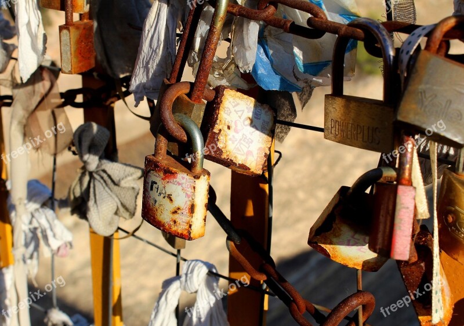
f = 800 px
Query: Need to know if the spot at <376, 261> is further from the camera than the gray knotted cloth located at <102, 183>. Answer yes or no.
Result: No
Query: Need to know if the spot at <82, 174> is further from the camera than the brass padlock located at <357, 109>. Answer yes or no.
Result: Yes
Query: Need to know if the spot at <436, 93> is further from the camera than the padlock body located at <238, 131>. Answer yes or no.
Result: No
Query: From the camera, how far is the spot at <210, 152> (cm)?
Result: Around 43.0 cm
Query: What is the distance between the brass padlock located at <357, 109> and the gray knotted cloth located at <102, 183>, measured point to point (cm)?
Result: Around 27.7 cm
Query: Between the padlock body located at <238, 131> and the spot at <436, 93>, what's the distance (cm)?
Result: Around 12.3 cm
Query: Measure the straight-line distance from the spot at <82, 174> to the spot at <210, 152>. Use cm.
Result: Around 22.8 cm
